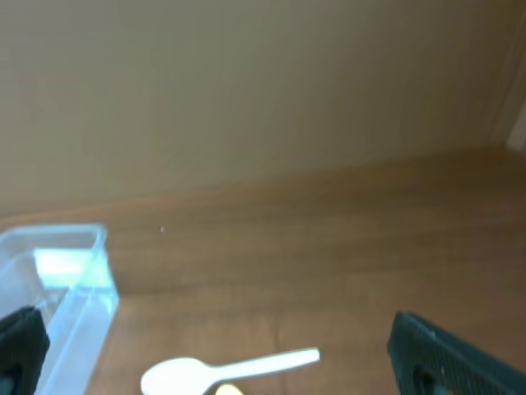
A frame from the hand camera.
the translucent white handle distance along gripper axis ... 170 mm.
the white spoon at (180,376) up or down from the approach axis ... Down.
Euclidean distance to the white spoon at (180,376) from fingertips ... 267 mm.
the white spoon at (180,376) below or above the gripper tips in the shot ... Below.
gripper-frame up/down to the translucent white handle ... Down: 212 mm.
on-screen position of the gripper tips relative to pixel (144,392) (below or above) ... Above.
